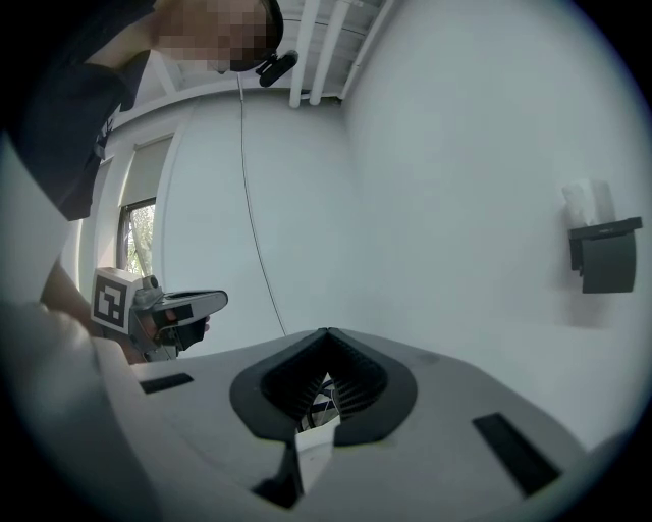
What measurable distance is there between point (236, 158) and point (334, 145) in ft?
2.720

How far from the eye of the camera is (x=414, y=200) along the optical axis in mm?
683

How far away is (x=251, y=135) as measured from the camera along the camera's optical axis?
1033 millimetres

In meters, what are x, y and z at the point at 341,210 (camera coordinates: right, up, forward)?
(0.088, 0.341, 1.129)

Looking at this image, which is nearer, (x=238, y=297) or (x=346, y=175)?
(x=238, y=297)

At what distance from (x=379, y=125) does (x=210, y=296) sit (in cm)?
122.1

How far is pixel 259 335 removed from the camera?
89.5 centimetres

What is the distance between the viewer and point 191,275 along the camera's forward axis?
0.842 m

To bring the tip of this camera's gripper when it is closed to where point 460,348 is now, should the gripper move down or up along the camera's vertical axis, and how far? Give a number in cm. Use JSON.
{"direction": "down", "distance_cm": 31.7}

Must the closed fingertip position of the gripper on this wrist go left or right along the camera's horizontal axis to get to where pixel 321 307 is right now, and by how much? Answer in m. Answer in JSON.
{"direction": "left", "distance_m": 0.051}

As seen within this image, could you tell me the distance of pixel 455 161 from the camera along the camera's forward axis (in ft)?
1.429

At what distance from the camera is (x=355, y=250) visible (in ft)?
3.655

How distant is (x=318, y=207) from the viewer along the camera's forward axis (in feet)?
3.568

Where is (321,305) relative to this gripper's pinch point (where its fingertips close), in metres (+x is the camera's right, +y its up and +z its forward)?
(-0.051, -0.279, 0.906)

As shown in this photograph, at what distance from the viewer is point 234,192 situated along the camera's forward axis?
3.177 feet

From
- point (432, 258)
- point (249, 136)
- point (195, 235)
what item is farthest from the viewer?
point (249, 136)

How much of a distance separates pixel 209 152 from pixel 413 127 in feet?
4.867

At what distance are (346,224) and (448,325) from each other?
881mm

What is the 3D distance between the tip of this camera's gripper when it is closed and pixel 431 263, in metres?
0.695

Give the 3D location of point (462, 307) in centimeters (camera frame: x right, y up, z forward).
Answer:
(50.9, -19.8, 47.4)

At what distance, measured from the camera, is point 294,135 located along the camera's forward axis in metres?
1.119

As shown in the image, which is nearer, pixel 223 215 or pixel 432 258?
pixel 432 258

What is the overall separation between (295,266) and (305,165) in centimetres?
78.5

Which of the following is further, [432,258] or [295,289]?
[295,289]

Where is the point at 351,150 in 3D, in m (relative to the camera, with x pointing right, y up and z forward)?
(0.195, 0.942, 1.216)

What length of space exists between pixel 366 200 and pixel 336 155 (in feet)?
1.622

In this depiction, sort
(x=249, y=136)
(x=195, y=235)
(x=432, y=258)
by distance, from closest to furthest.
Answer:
(x=432, y=258)
(x=195, y=235)
(x=249, y=136)
